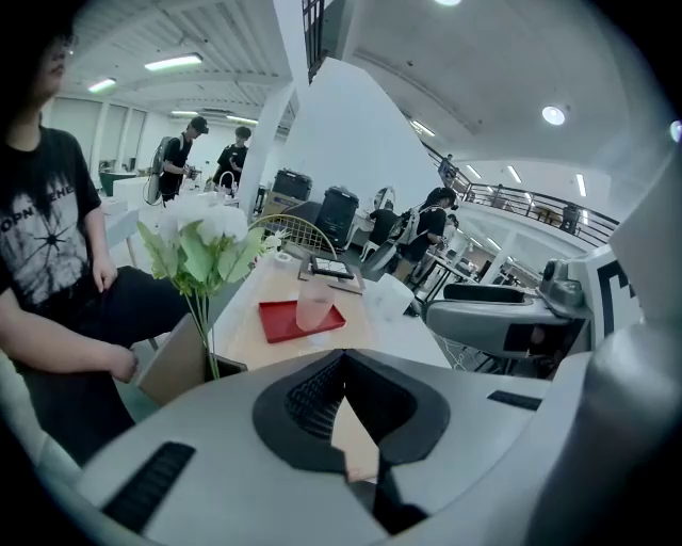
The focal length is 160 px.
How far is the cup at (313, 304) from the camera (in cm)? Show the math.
Real span ≈ 6.7 cm
Edge pixels: (297, 304), (330, 304)
Span in pixels = 330 - 297 = 33 px
Depth = focal length × real span / span in pixels = 160 × 6.7 / 33 = 32.5 cm
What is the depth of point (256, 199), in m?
2.29
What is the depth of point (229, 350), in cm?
23.7
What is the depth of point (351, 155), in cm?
258.4
